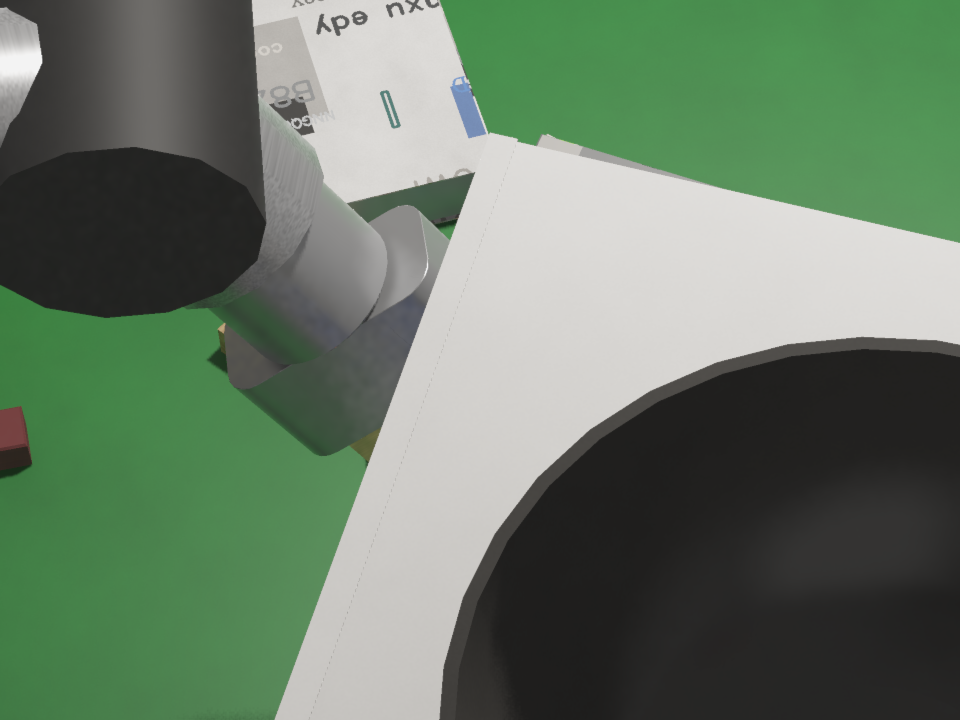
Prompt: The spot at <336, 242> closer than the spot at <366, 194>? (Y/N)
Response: Y

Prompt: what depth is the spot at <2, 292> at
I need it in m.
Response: Approximately 1.39 m

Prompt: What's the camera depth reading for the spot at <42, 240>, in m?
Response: Approximately 0.99 m

